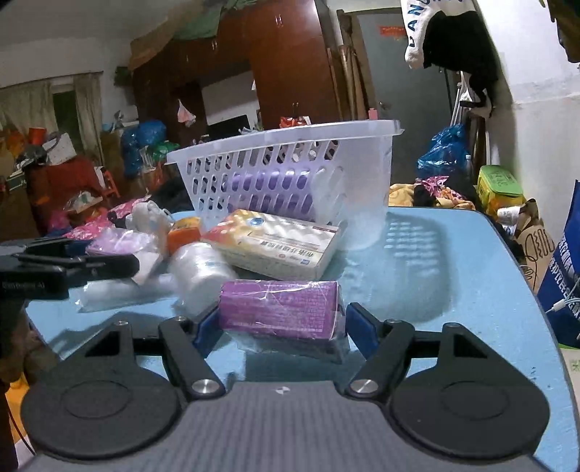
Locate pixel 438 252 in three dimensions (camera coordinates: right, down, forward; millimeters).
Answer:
(154, 8, 247)

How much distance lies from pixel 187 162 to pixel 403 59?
2.684 m

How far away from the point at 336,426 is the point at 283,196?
0.250 m

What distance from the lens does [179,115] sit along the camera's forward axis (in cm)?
288.1

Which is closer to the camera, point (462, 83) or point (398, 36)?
point (462, 83)

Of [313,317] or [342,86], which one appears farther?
[342,86]

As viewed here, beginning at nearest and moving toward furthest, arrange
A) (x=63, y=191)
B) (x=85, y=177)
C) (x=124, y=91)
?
1. (x=63, y=191)
2. (x=85, y=177)
3. (x=124, y=91)

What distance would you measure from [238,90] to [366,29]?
5.609ft

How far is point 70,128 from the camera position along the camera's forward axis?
2.490m

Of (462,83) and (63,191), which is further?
(63,191)

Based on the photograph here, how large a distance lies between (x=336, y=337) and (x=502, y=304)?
152 mm

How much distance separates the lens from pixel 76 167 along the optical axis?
236.0 cm

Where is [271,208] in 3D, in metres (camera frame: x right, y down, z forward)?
(-0.018, -0.040, 0.296)

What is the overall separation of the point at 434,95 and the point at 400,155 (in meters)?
0.740

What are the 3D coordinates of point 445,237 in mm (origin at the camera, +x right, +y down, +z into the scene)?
(178, -8, 270)

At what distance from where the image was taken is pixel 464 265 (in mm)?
217

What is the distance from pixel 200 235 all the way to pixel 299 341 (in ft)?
0.670

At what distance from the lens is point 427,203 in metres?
1.016

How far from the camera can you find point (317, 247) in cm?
23.5

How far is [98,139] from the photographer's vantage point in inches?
113.95

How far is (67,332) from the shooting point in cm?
21.1

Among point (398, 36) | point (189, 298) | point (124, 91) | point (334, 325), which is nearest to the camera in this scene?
point (334, 325)

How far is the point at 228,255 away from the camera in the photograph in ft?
0.835
